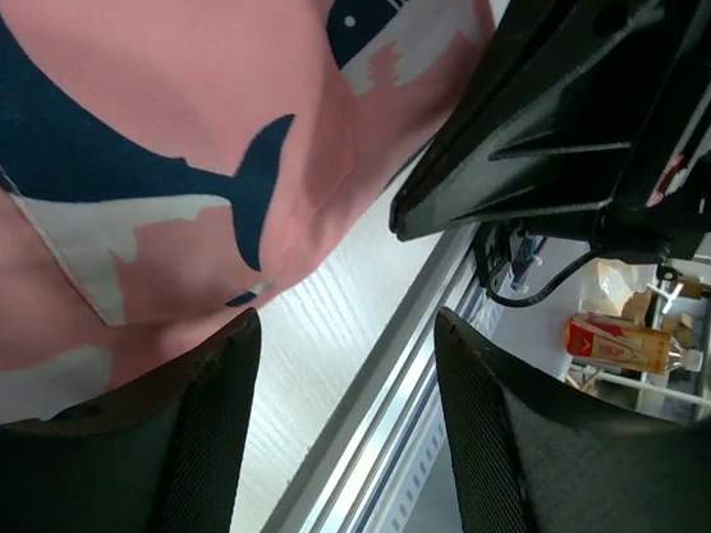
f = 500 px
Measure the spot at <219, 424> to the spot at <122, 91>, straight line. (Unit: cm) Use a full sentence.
Between the spot at <219, 424> and the spot at <122, 91>, the distance is 8.7 centimeters.
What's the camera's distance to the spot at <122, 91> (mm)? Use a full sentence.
The camera sees the spot at <122, 91> at a depth of 125 millimeters.
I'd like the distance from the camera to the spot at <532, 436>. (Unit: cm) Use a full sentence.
The range from the camera to the spot at <532, 436> is 7.0 centimeters.
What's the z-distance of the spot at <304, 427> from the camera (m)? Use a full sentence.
The camera sees the spot at <304, 427> at a depth of 0.241 meters.
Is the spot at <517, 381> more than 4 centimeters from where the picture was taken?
Yes.
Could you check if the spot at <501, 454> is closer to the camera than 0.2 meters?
Yes.
